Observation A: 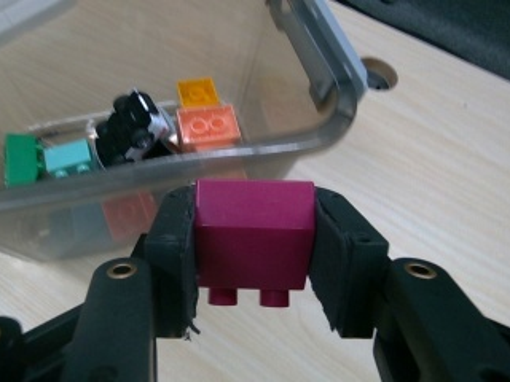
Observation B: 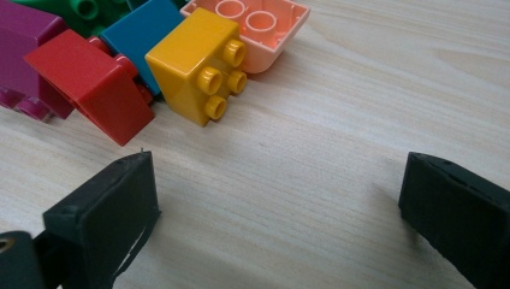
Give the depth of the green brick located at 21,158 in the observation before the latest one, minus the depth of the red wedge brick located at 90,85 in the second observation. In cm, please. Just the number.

16.3

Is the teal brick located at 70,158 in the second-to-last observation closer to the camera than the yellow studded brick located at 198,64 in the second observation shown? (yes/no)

No

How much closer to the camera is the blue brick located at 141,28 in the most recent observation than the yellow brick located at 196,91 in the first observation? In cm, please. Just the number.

20.2

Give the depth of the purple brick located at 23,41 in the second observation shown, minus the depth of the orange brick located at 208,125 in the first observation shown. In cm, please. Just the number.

-19.5

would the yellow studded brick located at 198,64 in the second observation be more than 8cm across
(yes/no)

No

